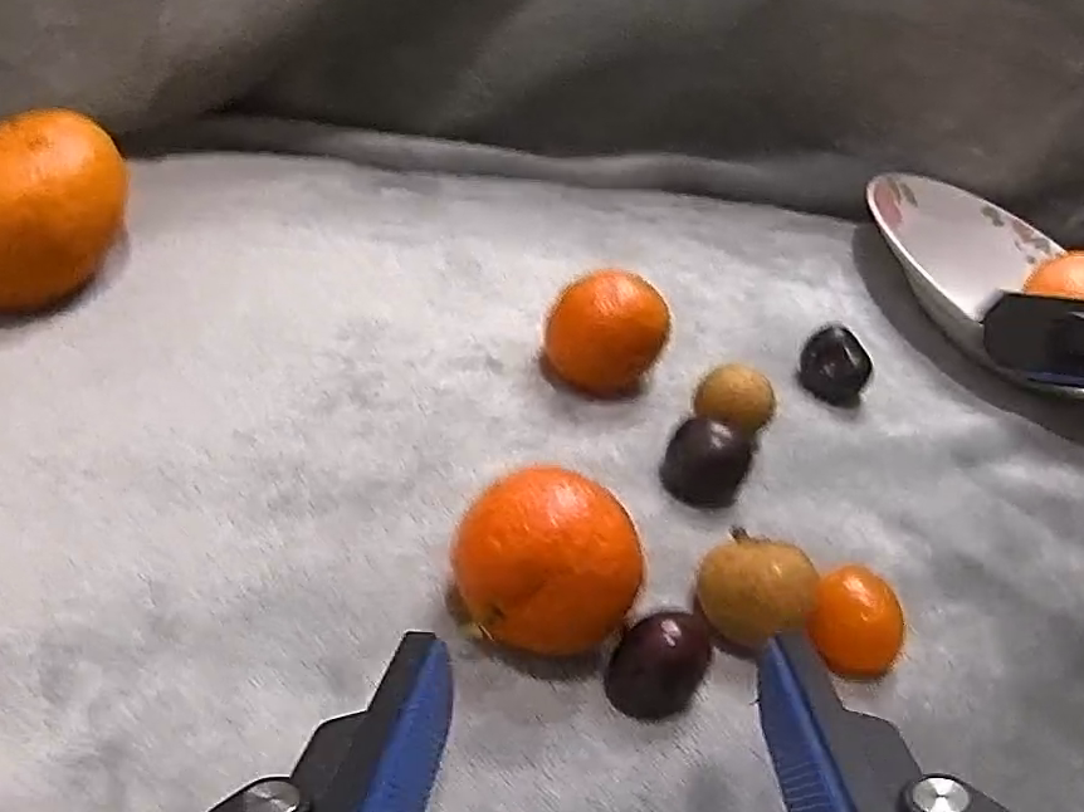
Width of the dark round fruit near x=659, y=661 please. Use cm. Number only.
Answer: 1.9
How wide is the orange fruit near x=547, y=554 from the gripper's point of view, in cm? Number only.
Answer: 3.8
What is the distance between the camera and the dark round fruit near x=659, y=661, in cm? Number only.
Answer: 15.5
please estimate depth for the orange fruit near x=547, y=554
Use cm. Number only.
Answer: 14.5
